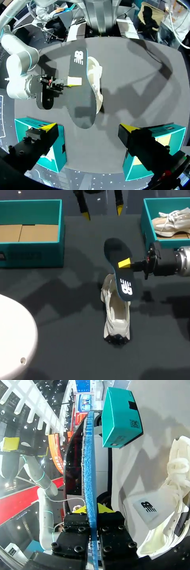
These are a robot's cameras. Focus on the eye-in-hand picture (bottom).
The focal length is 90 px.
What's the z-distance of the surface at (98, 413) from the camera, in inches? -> 96.7 inches
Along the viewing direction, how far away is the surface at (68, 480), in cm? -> 267.6 centimeters
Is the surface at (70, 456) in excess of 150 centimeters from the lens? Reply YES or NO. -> YES
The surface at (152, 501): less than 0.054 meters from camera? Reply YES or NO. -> NO
